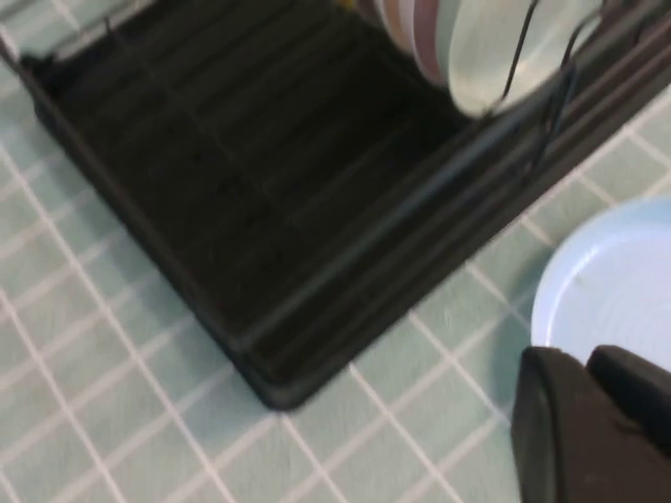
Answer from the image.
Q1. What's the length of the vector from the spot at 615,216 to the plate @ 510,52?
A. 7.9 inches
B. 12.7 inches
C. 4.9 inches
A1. C.

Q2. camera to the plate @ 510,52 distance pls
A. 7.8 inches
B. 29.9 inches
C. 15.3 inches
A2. C.

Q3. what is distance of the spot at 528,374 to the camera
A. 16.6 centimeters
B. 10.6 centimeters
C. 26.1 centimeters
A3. B.

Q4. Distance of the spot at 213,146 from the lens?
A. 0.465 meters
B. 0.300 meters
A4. A.

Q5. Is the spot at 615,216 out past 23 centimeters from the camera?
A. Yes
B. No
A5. A.

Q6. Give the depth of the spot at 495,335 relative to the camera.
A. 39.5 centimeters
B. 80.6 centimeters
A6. A.

